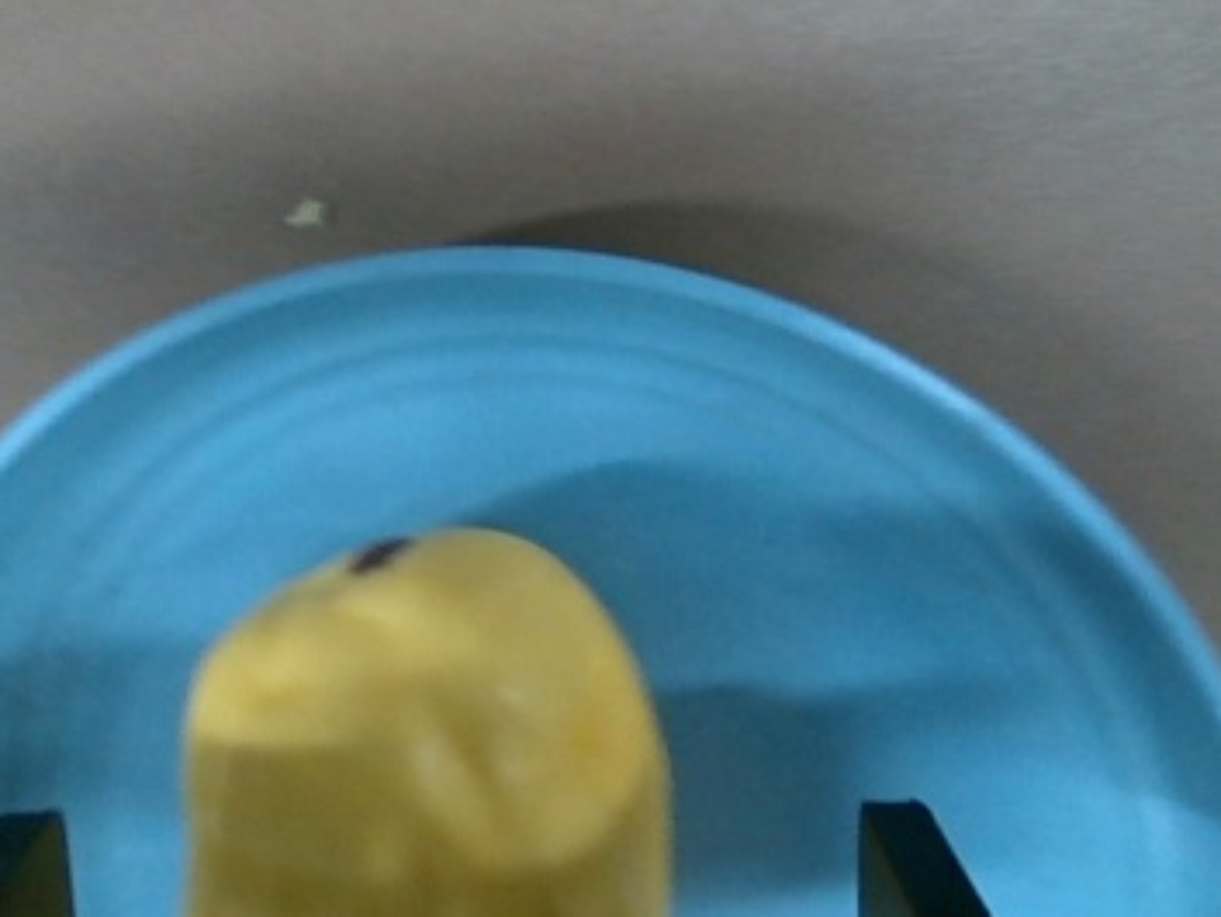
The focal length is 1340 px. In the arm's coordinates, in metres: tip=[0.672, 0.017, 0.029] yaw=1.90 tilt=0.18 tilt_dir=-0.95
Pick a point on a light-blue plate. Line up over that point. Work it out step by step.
Light-blue plate: pixel (959, 659)
Going straight down, the gripper lands at: (466, 835)
Gap right in the image ≈ 0.061 m
Gap up in the image ≈ 0.016 m
Image right, in the arm's axes = (cos(yaw), sin(yaw)) = (cos(1.90), sin(1.90)) = (-0.323, 0.946)
Image up, in the arm's axes = (-sin(yaw), cos(yaw)) = (-0.946, -0.323)
Move = gap right × image right + gap up × image up = 0.061 × (-0.323, 0.946) + 0.016 × (-0.946, -0.323) = (-0.035, 0.053) m
Target = tip + move = (0.672, 0.017) + (-0.035, 0.053) = (0.637, 0.070) m
Distance to move = √((-0.035)² + 0.053²) = 0.064 m
Lined up already (within 0.02 m)? 0.064 ≥ 0.02, so no
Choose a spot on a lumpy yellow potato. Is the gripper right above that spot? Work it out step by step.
Lumpy yellow potato: pixel (434, 842)
Going straight down, the gripper lands at: (466, 835)
Gap right in the image ≈ 0.001 m
Gap up in the image ≈ 0.008 m
Image right, in the arm's axes = (cos(yaw), sin(yaw)) = (cos(1.90), sin(1.90)) = (-0.323, 0.946)
Image up, in the arm's axes = (-sin(yaw), cos(yaw)) = (-0.946, -0.323)
Move = gap right × image right + gap up × image up = 0.001 × (-0.323, 0.946) + 0.008 × (-0.946, -0.323) = (-0.008, -0.002) m
Target = tip + move = (0.672, 0.017) + (-0.008, -0.002) = (0.664, 0.015) m
Distance to move = √((-0.008)² + (-0.002)²) = 0.008 m
Lined up (within 0.02 m)? 0.008 < 0.02, so yes
